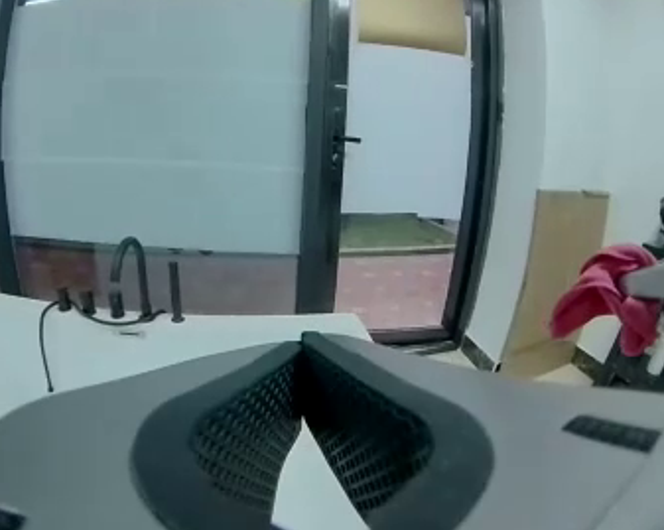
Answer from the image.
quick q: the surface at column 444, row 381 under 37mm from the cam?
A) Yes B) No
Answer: B
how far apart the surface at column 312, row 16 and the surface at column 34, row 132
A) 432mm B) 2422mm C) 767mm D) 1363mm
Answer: D
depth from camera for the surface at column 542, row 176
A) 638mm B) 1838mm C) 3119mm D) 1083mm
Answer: D
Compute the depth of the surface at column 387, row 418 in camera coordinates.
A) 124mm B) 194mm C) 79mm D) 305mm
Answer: C
